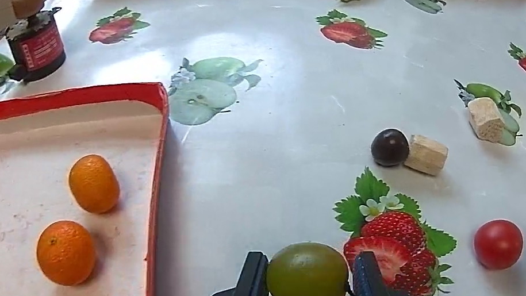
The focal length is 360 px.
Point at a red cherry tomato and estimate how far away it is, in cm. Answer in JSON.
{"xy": [498, 241], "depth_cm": 19.0}
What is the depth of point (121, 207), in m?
0.200
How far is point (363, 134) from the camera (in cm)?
26.6
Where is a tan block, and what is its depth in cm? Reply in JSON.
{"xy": [427, 158], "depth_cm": 23.4}
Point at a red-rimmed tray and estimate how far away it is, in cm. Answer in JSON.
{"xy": [25, 158], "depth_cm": 21.1}
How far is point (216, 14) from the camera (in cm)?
37.1
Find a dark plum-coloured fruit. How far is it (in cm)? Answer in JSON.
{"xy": [389, 148], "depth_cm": 23.3}
